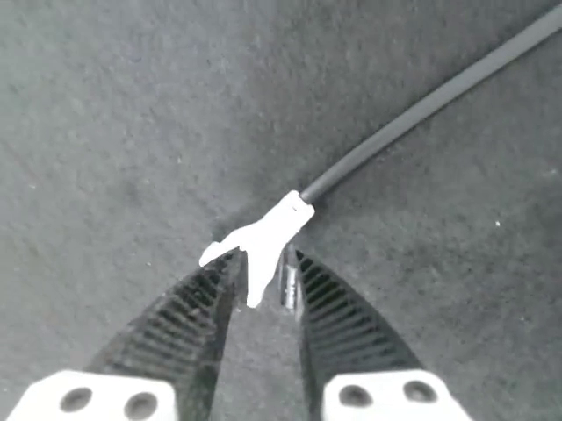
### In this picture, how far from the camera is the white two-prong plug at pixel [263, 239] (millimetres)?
127 millimetres

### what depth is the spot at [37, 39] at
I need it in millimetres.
131 millimetres

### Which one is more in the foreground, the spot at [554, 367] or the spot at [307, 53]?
the spot at [307, 53]

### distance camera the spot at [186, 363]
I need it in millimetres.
84 millimetres

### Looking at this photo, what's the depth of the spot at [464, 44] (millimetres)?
107 millimetres

